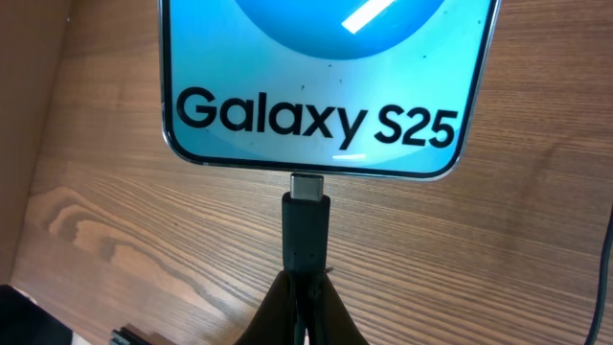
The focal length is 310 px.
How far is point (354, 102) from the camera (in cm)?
6.8
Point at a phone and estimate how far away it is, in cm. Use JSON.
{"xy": [316, 85], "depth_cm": 6.7}
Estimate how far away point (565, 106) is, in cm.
27.2
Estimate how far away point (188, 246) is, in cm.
45.1
